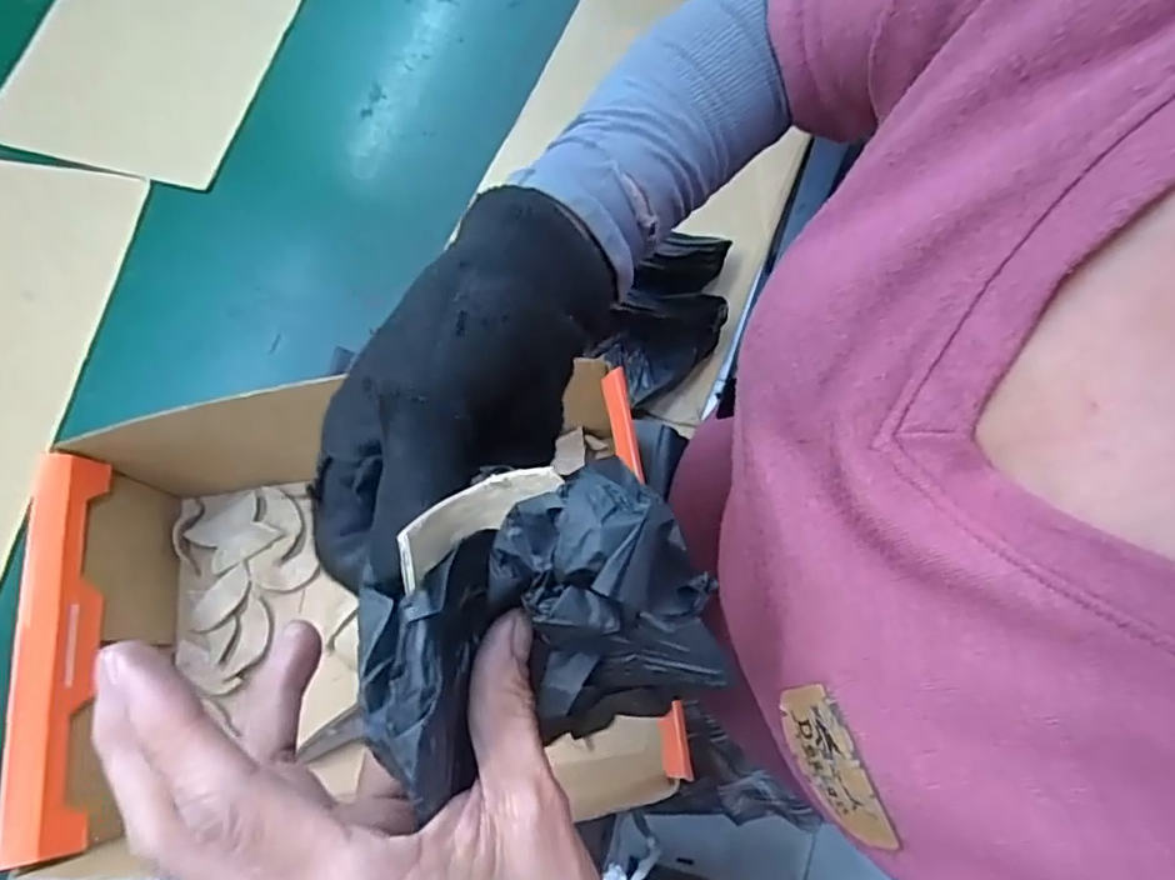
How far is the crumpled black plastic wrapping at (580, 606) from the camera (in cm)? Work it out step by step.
Opposite edges: (369, 748), (711, 578)
Real span: about 10.7 cm
Span in pixels = sqrt((711 - 369)^2 + (748 - 578)^2) = 382 px
Focal length: about 720 px
Depth = focal length * real span / span in pixels = 720 * 10.7 / 382 = 20.2 cm
